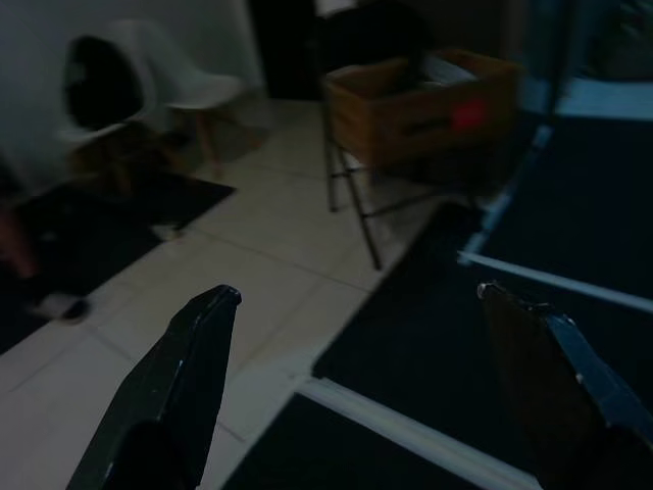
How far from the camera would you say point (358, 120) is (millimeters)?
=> 1029 mm
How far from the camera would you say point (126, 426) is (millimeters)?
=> 62 mm
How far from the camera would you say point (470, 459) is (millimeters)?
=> 862 mm
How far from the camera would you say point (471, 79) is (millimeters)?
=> 1014 mm
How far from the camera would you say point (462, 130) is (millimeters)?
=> 1082 mm
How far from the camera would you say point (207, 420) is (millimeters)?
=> 84 mm
